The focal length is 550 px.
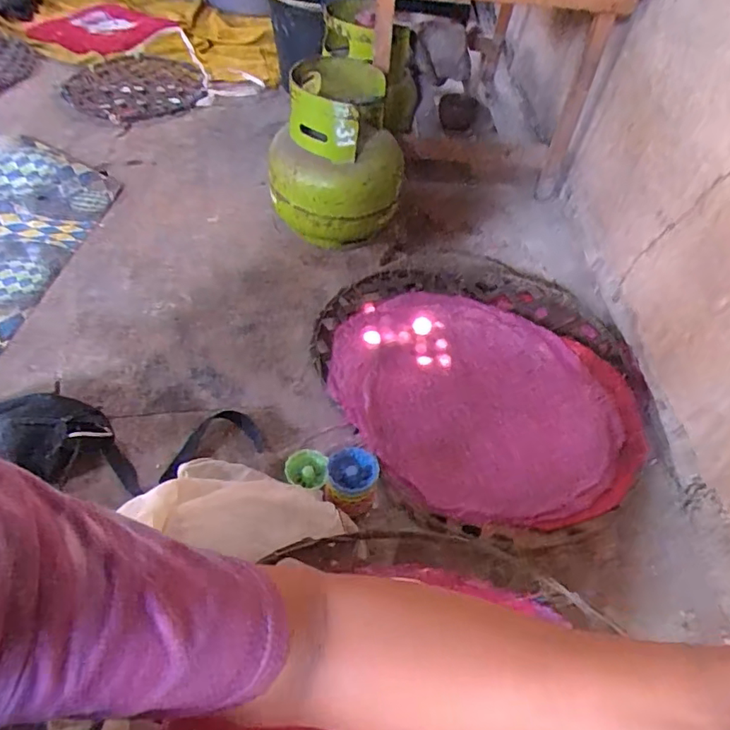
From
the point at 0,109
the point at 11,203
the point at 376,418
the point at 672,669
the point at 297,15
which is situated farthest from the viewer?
the point at 297,15

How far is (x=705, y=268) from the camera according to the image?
2.551ft

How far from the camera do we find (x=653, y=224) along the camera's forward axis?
0.94 m

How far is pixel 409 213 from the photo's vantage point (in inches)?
49.30

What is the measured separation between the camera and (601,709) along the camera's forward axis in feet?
0.90

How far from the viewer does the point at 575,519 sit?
708 mm

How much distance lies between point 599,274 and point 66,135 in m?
1.15

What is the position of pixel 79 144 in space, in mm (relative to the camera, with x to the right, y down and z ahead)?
(-606, -468, 1168)

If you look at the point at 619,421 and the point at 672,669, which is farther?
the point at 619,421

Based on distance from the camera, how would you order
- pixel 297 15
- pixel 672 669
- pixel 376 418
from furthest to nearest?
pixel 297 15 > pixel 376 418 > pixel 672 669

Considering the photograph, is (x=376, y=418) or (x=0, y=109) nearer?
(x=376, y=418)

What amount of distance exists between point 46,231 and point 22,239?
0.04 meters

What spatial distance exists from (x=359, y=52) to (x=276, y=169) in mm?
346

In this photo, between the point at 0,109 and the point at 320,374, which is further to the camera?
the point at 0,109

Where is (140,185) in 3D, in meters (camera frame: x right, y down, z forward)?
(-0.465, -0.371, 1.138)

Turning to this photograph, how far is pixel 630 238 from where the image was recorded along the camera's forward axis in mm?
1009

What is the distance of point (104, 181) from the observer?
1083mm

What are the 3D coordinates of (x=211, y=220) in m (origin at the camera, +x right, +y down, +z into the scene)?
(-0.298, -0.280, 1.069)

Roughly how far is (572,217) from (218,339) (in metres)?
0.86

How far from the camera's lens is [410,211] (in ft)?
4.13

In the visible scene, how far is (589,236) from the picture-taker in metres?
1.16

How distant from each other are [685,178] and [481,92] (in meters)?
0.96

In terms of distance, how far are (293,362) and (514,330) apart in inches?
14.85
